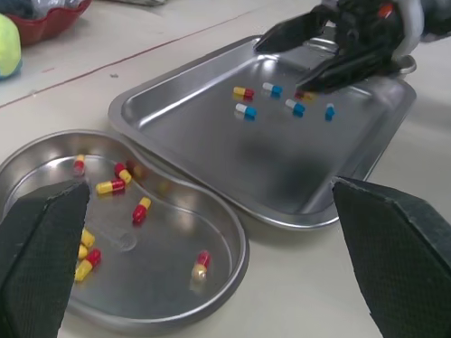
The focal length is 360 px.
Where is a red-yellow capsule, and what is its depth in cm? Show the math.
Position in the image: (114, 185)
Edge pixels: (97, 189), (125, 183)
Size in the image = sqrt((125 - 97)**2 + (189 - 183)**2) = 29 px
Real size ~ 2.1 cm
Depth = focal length * real size / size in the image = 360 * 2.1 / 29 = 26.1 cm
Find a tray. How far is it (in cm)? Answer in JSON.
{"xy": [140, 292], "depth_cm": 19.9}
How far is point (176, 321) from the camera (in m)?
0.17
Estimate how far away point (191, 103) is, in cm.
36.9
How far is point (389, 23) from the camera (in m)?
0.28
